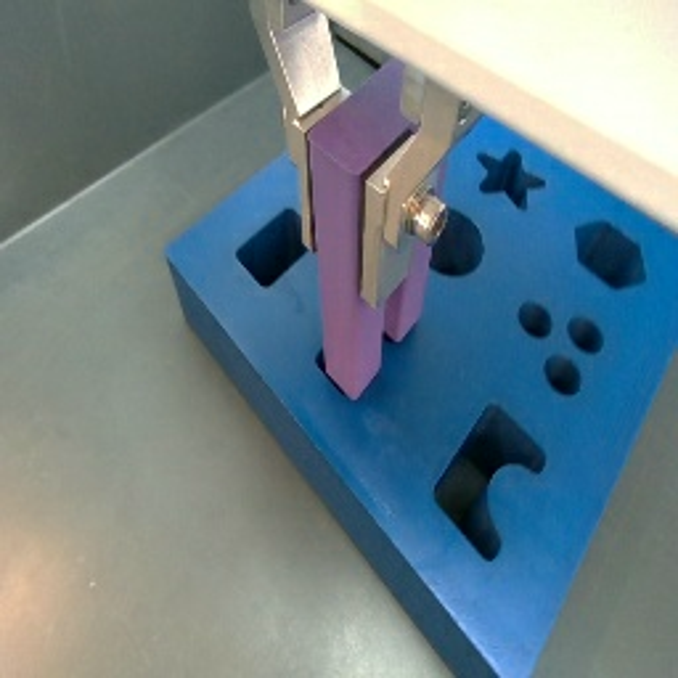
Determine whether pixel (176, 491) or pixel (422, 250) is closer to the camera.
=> pixel (422, 250)
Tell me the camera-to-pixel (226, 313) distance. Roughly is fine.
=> about 215 millimetres
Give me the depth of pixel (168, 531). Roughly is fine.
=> about 216 millimetres
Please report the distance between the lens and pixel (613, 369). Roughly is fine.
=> about 210 millimetres
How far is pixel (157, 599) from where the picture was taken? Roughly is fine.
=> about 202 millimetres
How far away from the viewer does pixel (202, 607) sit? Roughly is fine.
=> about 202 millimetres
